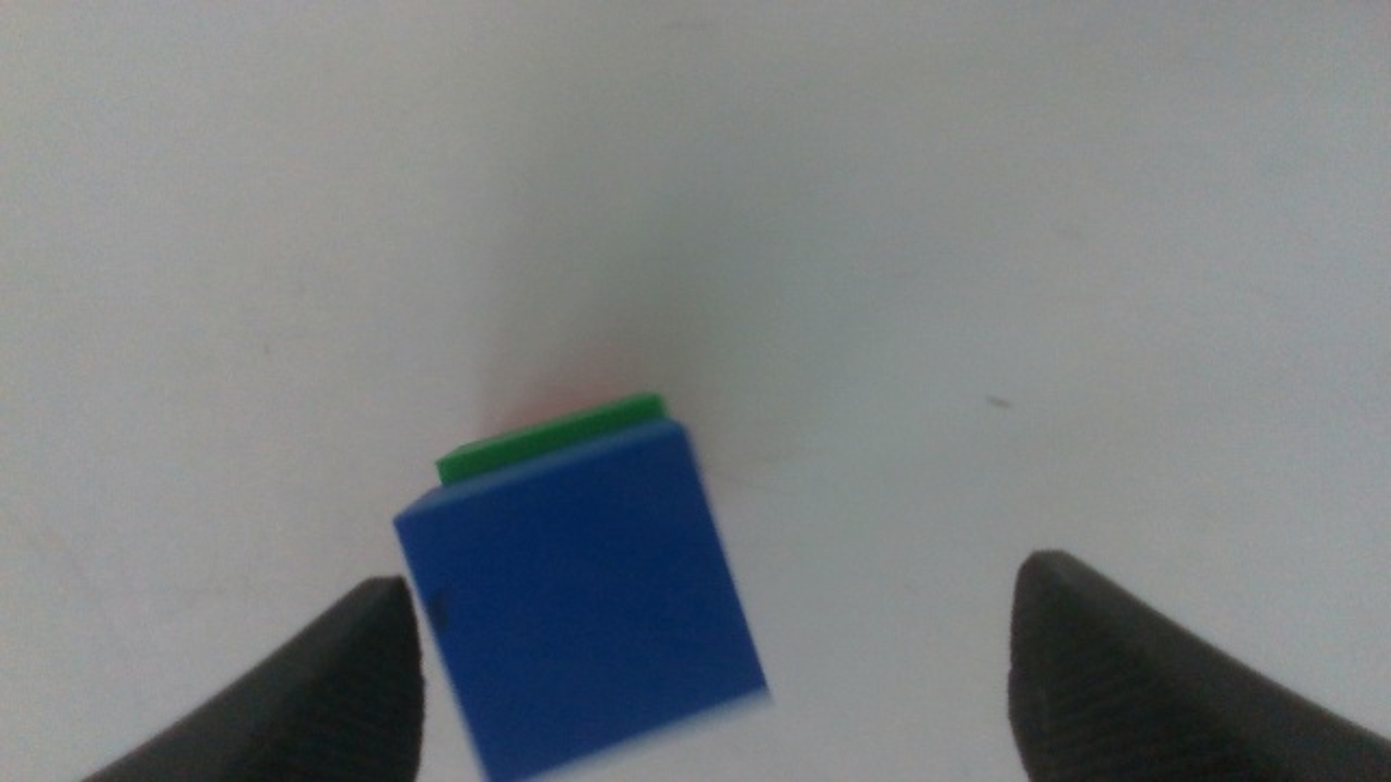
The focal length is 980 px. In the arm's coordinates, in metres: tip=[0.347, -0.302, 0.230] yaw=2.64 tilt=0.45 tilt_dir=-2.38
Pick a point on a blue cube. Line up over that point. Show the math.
Blue cube: at (581, 598)
Where the gripper would land: (669, 558)
Error right in the picture ≈ -0.018 m
Error up in the picture ≈ -0.007 m
Picture right, in the arm's axes = (cos(yaw), sin(yaw)) = (cos(2.64), sin(2.64)) = (-0.877, 0.481)
Picture up, in the arm's axes = (-sin(yaw), cos(yaw)) = (-0.481, -0.877)
Move = error right × picture right + error up × picture up = -0.018 × (-0.877, 0.481) + (-0.007) × (-0.481, -0.877) = (0.019, -0.003) m
Goal = tip + move = (0.347, -0.302) + (0.019, -0.003) = (0.366, -0.305) m
Length of the move = √(0.019² + (-0.003)²) = 0.019 m
Lined up before moving (within 0.02 m)? 0.019 < 0.02, so yes
